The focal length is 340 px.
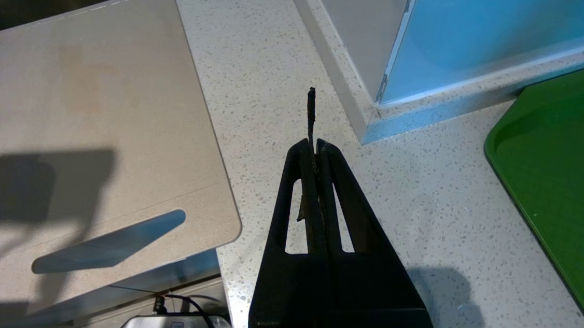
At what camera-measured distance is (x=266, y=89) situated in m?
0.40

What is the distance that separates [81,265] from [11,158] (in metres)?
0.16

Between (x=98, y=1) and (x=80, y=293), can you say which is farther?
(x=98, y=1)

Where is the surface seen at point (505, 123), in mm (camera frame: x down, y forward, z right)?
(-43, 352, 223)

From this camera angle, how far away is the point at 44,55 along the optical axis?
0.43 metres

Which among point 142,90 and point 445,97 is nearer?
point 445,97

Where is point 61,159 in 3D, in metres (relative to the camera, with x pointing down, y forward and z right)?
(-0.005, 0.368, -0.263)

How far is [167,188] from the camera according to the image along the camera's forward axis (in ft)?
1.16

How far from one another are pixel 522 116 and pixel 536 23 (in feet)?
0.33

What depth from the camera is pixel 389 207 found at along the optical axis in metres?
0.34

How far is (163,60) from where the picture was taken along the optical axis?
1.380 feet

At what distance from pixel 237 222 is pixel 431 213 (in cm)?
19.5

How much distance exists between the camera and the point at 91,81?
1.343 ft

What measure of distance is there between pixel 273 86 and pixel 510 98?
0.883 feet

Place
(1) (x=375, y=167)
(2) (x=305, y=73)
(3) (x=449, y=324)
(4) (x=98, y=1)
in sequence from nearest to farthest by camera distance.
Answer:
(3) (x=449, y=324)
(1) (x=375, y=167)
(2) (x=305, y=73)
(4) (x=98, y=1)

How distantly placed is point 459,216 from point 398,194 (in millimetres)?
63

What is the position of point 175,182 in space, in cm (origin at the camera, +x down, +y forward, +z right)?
(2.0, 35.5, -12.7)

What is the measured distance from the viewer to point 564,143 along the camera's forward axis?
35.9 centimetres

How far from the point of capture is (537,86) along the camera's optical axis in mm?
359

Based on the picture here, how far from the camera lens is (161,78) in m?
0.41

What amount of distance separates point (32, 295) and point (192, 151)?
0.21 meters

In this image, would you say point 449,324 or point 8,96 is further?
point 8,96

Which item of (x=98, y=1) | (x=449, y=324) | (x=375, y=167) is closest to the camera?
(x=449, y=324)
